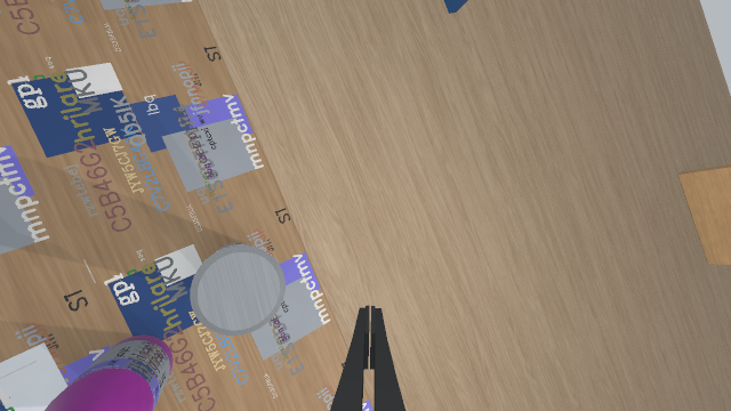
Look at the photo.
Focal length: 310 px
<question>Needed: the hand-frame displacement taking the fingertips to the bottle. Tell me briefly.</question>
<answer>15.5 centimeters left, 7.8 centimeters down and 3.6 centimeters forward.</answer>
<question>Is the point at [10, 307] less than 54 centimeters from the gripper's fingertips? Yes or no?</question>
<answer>Yes</answer>
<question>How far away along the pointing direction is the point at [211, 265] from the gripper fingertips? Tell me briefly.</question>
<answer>5.0 centimeters ahead.</answer>
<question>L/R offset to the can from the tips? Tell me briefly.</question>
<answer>Estimate: 7.8 centimeters left.</answer>
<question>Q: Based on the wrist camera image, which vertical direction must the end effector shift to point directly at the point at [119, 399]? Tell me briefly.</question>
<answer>Down, in the image.</answer>
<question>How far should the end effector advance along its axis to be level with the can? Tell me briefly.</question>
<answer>Roughly 4.9 centimeters.</answer>
